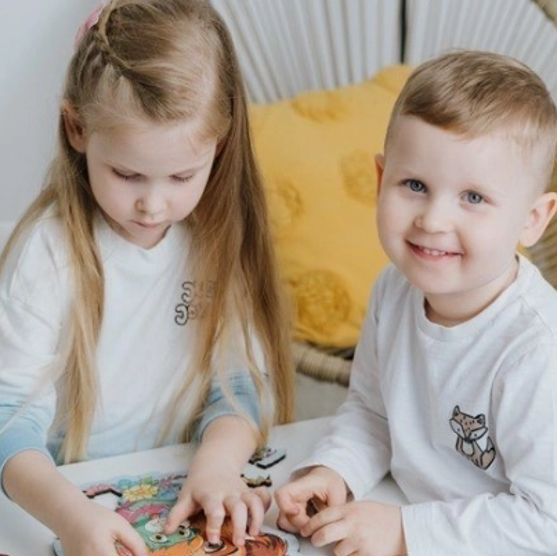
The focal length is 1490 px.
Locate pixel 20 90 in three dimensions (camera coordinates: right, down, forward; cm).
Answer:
(-42, -31, 245)

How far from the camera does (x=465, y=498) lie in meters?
1.37

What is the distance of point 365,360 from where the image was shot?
154 centimetres

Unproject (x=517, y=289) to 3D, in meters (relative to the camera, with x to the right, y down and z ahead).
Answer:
(0.22, 0.01, 1.36)

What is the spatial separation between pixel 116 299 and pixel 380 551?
487 mm

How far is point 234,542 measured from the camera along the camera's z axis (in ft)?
4.39

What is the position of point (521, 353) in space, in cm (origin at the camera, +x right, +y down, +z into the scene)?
(22, 7, 133)

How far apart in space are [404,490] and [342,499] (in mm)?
75

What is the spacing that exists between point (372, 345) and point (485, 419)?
200 mm

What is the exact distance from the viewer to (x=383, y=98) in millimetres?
2498

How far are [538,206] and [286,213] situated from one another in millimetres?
1039

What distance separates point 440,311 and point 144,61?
380mm

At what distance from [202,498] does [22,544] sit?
17 cm

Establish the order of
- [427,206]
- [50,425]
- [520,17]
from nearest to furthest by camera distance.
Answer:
[427,206] → [50,425] → [520,17]

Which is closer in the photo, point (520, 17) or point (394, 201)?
point (394, 201)

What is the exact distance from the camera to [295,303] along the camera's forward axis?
231 centimetres

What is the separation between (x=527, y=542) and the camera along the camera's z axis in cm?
130

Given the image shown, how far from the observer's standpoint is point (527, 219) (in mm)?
1330

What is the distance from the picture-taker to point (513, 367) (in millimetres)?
1328

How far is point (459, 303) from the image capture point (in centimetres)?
139

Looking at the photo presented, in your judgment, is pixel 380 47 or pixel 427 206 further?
pixel 380 47

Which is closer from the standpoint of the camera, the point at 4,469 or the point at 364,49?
the point at 4,469

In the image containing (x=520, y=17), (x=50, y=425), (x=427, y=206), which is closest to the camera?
(x=427, y=206)
